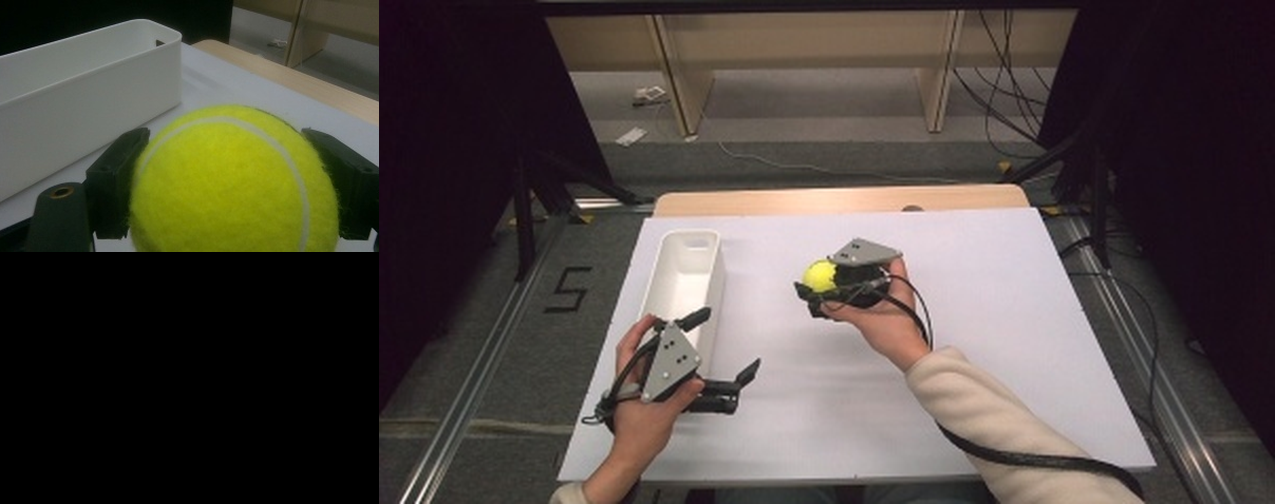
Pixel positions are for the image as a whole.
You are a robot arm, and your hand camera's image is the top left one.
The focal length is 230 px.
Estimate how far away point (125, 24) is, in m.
0.299
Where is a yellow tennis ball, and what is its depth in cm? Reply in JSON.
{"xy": [233, 182], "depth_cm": 5.3}
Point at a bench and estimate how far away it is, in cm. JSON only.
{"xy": [233, 86], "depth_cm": 36.2}
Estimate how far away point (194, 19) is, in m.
1.225
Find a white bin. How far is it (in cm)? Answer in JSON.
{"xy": [76, 100], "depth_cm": 21.1}
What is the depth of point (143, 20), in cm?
30.8
